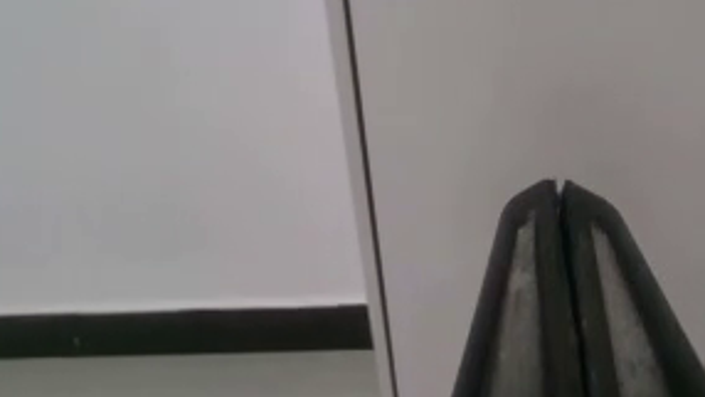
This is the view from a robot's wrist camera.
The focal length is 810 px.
Question: Which object has the greater depth, the point at 412,6 or the point at 230,356?
Answer: The point at 230,356 is the farther one.

Question: Which object has the greater depth, the point at 403,353 or the point at 632,168?
Answer: The point at 403,353 is the farther one.

Question: Which object has the greater depth, the point at 664,109 or the point at 287,215?
Answer: The point at 287,215 is the farther one.

Question: Compute the norm of the vector from the point at 287,215 to the point at 664,109. Use centimetres. No need to be exact.
Answer: Around 44 cm, point to point.

Question: Need depth of the point at 311,336 from the camera. Use centimetres. No need to be exact.
Answer: 85 cm.

Question: How far apart, point to point, are the point at 632,168 and the point at 230,356 in centimetres? No need to be exact.
Answer: The distance is about 57 cm.

